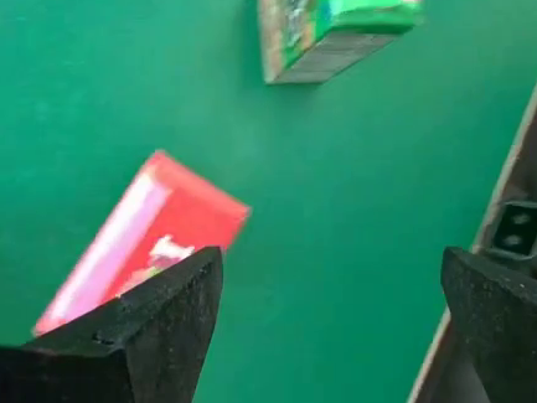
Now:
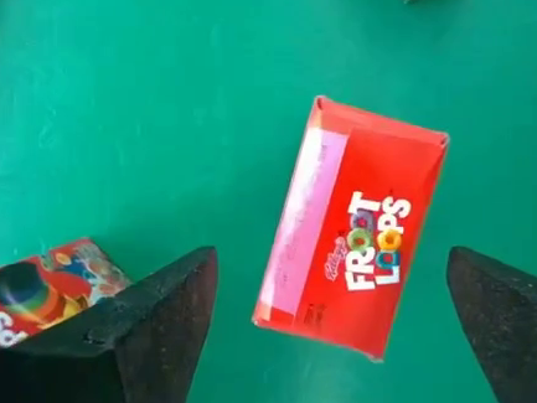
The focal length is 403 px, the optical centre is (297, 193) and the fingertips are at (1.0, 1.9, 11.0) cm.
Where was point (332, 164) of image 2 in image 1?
[152, 208]
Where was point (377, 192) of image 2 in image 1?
[183, 239]
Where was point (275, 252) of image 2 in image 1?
[81, 268]
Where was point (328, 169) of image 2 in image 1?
[147, 211]
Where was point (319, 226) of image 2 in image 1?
[126, 255]
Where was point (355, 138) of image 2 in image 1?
[177, 193]
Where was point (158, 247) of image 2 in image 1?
out of view
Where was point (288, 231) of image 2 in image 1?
[98, 253]
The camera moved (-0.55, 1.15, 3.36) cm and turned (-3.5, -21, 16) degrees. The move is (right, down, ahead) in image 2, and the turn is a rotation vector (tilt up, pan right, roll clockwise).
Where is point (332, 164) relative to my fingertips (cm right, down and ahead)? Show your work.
Same point in image 1: (152, 208)
Lens distortion: small
Corrected for the turn = (152, 208) rotated by (3.5, 21, -16) degrees = (310, 200)
Shift in y = 200 - 164 = 36 px
Pixels from centre = 200 - 193 = 7 px
Depth = (focal length * move down - pixels from centre * move ahead) / shift = (403 * 1.15 - 7 * 3.36) / 36 = (463.45 - 23.52) / 36 = 439.93 / 36 = 12.2 cm
Right of the camera = (x - centre x) * depth / focal length = (332 - 297) * 12.2 / 403 = 1.1 cm
Down from the camera = (y - centre y) * depth / focal length = (164 - 193) * 12.2 / 403 = -0.9 cm
Offset = (right, down, depth) - fingertips = (1.1, -0.9, 12.2) - (1.0, 1.9, 11.0) = (0.1, -2.8, 1.2) cm
Between the fingers? no
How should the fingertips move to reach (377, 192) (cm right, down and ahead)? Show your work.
Same point in image 1: (183, 239)
Lens distortion: small
Corrected for the turn = (183, 239) rotated by (3.5, 21, -16) degrees = (345, 222)
Shift in x = 345 - 377 = -32 px
Pixels from centre = 345 - 297 = 48 px
Depth = (focal length * move right - pixels from centre * move ahead) / shift = (403 * (-0.55) - 48 * 3.36) / (-32) = (-221.65 - 161.28) / (-32) = -382.93 / (-32) = 12.0 cm
Right of the camera = (x - centre x) * depth / focal length = (377 - 297) * 12.0 / 403 = 2.4 cm
Down from the camera = (y - centre y) * depth / focal length = (192 - 193) * 12.0 / 403 = 0.0 cm
Offset = (right, down, depth) - fingertips = (2.4, 0.0, 12.0) - (1.0, 1.9, 11.0) = (1.4, -1.9, 1.0) cm
Between the fingers? no
